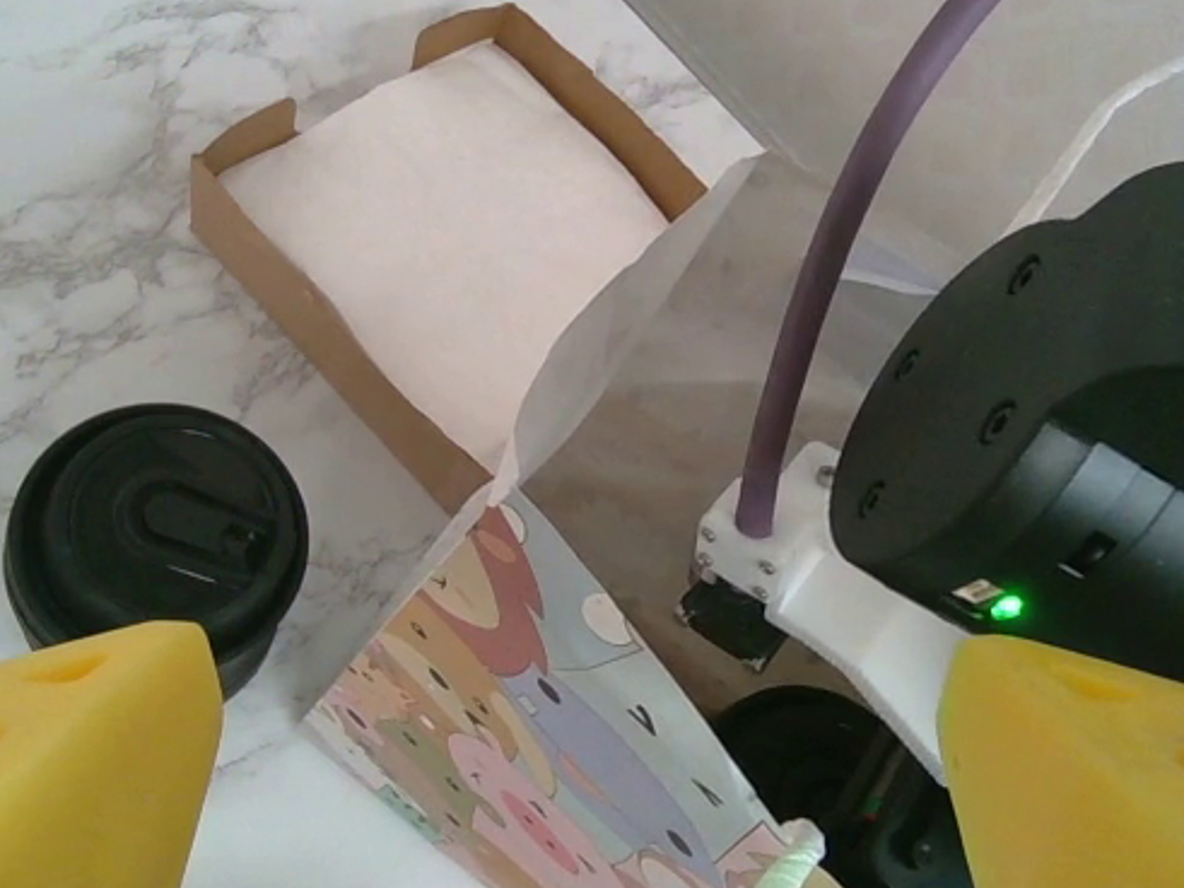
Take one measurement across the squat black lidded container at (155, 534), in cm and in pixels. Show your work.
Real size ≈ 8.7 cm
Edge pixels: (15, 501), (302, 577)
Apparent size = √((302 − 15)² + (577 − 501)²) = 297 px
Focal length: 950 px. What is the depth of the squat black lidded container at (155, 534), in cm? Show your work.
Distance from the camera = focal length × real size ÷ apparent size = 950 × 8.7 ÷ 297 = 27.8 cm
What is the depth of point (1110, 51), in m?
0.52
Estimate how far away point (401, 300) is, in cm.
43.9
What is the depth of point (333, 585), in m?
0.40
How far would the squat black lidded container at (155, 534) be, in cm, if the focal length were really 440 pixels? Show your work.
Distance from the camera = focal length × real size ÷ apparent size = 440 × 8.7 ÷ 297 = 12.9 cm
